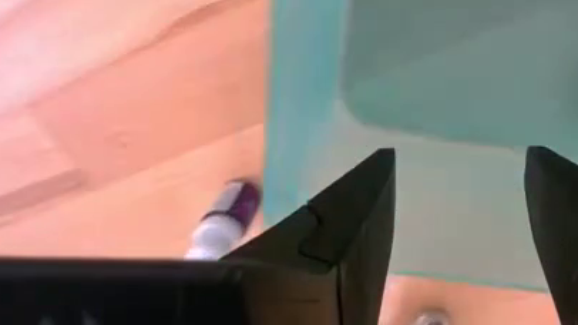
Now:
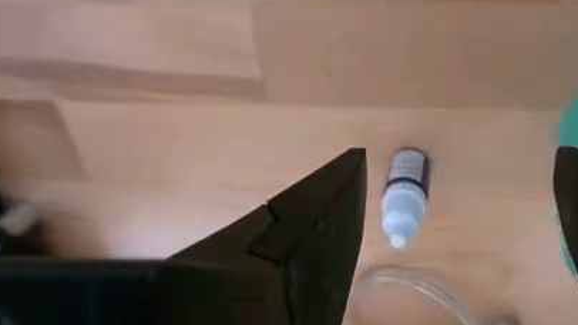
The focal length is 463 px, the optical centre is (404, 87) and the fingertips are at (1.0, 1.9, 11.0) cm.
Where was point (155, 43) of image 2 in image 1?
out of view
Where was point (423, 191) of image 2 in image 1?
[237, 220]
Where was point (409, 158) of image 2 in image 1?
[226, 191]
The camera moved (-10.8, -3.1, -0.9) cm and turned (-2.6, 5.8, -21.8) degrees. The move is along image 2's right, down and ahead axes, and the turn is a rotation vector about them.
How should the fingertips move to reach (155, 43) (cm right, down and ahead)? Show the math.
Match in image 1: out of view, so can't triangulate
Estimated depth ≈ 19.7 cm
Right of the camera = (x − centre x) × depth / focal length = (155 − 404) × 19.7 / 463 = -10.6 cm
Down from the camera = (y − centre y) × depth / focal length = (43 − 87) × 19.7 / 463 = -1.9 cm
Offset = (right, down, depth) − fingertips = (-10.6, -1.9, 19.7) − (1.0, 1.9, 11.0) = (-11.6, -3.8, 8.7) cm
Is that point where the fingertips would close? no
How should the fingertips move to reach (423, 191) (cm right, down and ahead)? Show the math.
Match in image 1: (237, 220)
Lens distortion: small
With the camera's turn undone = (237, 220) rotated by (2.6, -5.8, 21.8) degrees = (149, 121)
Shift in x = 149 − 423 = -274 px
Pixels from centre = 149 − 404 = -255 px
Depth = (focal length × move right − pixels from centre × move ahead) / shift = (463 × (-10.8) − (-255) × (-0.9)) / (-274) = (-5000.4 − 229.5) / (-274) = -5229.9 / (-274) = 19.1 cm
Right of the camera = (x − centre x) × depth / focal length = (423 − 404) × 19.1 / 463 = 0.8 cm
Down from the camera = (y − centre y) × depth / focal length = (191 − 87) × 19.1 / 463 = 4.3 cm
Offset = (right, down, depth) − fingertips = (0.8, 4.3, 19.1) − (1.0, 1.9, 11.0) = (-0.2, 2.4, 8.1) cm
Is that point where the fingertips would close? no
